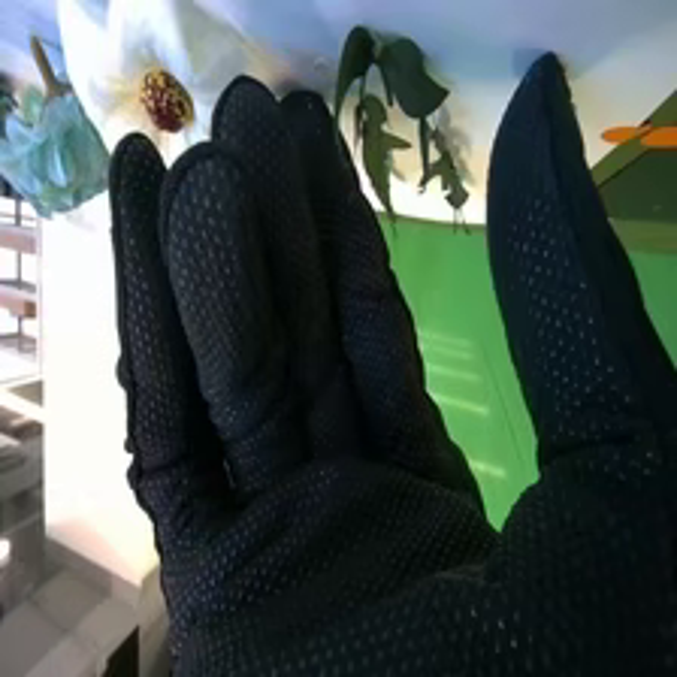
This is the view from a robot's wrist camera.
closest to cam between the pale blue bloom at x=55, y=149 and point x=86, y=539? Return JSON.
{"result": "pale blue bloom at x=55, y=149"}
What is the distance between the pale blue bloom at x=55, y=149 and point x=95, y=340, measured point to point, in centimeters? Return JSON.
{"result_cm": 306.0}
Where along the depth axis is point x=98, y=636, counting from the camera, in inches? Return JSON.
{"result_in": 99.2}
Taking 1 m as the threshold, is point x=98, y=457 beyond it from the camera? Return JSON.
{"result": true}
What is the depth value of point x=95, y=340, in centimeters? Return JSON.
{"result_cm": 259.6}
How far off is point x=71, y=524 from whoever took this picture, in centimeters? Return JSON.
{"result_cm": 273.3}
